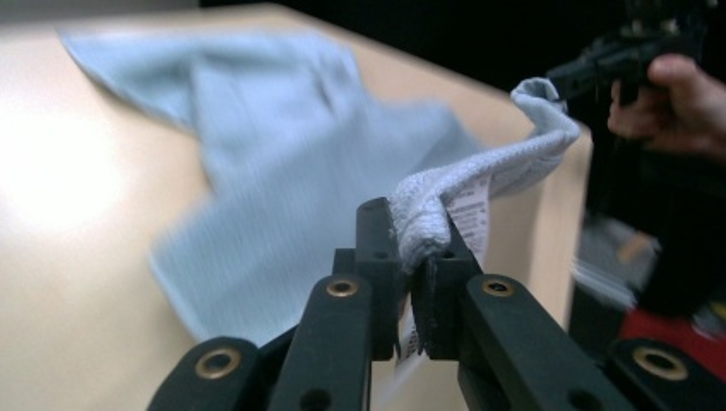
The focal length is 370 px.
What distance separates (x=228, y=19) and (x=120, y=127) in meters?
0.362

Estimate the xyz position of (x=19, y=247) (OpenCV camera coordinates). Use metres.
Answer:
(-0.192, 0.023, 0.206)

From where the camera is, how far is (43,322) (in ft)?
0.589

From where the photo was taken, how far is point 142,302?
199mm

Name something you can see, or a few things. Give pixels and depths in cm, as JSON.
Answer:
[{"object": "towel", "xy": [428, 213], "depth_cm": 9.6}]

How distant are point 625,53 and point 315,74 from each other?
307 mm

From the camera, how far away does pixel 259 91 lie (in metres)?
0.387

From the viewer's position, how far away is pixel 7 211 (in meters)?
0.223

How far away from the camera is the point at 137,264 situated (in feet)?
0.707

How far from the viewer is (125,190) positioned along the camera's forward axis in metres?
0.257

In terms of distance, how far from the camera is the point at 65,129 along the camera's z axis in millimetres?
294

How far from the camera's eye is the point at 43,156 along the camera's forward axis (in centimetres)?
26.5

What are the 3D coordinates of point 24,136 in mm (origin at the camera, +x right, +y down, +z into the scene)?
(-254, -52, 277)

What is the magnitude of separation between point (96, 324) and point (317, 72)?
1.127 feet

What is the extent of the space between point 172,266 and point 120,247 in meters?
0.056

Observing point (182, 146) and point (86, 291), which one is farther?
point (182, 146)

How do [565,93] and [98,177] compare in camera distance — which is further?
[565,93]

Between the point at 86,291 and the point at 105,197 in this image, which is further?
the point at 105,197
